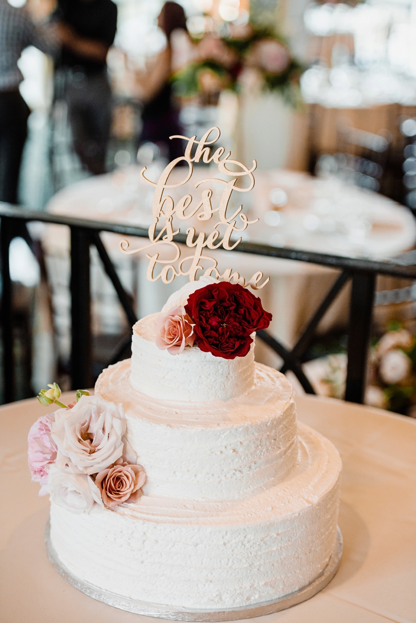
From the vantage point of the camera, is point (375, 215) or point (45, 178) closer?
point (375, 215)

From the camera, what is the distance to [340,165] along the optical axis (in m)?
8.66

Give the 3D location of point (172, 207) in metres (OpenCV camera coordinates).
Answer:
(-0.07, -0.20, 1.25)

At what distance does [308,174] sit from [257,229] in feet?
19.0

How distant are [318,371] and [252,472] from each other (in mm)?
2447

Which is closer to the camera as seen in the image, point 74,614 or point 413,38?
point 74,614

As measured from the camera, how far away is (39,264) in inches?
145

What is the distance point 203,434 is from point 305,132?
8.13m

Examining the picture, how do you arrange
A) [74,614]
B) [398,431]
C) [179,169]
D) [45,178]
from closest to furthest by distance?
[74,614] → [398,431] → [179,169] → [45,178]

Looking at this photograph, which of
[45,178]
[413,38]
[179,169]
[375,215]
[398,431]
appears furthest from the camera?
[413,38]

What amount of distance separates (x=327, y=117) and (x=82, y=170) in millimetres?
4118

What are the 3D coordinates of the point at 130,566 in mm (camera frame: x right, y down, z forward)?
(-131, 429, 1104)

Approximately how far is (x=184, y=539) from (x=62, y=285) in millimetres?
2417

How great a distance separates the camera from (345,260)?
1.97m

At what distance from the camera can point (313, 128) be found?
9.09 meters

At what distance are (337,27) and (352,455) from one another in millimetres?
8391

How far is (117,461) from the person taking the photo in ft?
3.65

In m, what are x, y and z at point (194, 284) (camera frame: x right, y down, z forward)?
(-0.03, -0.05, 1.21)

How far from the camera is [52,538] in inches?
49.7

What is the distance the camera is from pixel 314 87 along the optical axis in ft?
30.0

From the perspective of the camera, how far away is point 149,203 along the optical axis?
3646mm

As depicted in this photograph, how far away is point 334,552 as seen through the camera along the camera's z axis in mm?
1267

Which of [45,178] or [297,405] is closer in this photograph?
[297,405]
